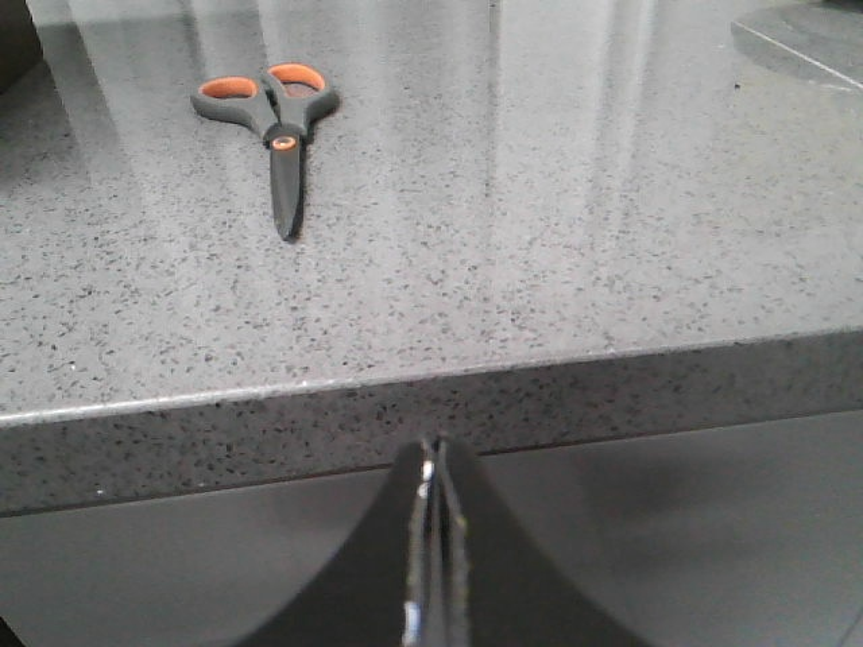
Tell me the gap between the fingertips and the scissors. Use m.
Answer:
Around 0.310 m
